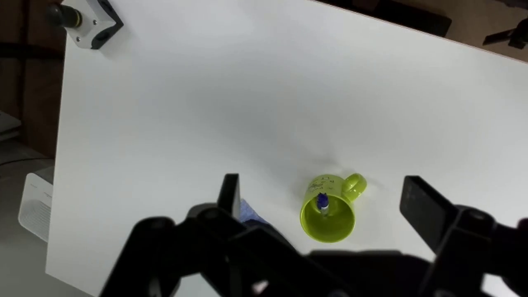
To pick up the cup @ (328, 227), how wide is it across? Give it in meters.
0.090 metres
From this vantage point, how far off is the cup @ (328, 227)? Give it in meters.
0.525 metres
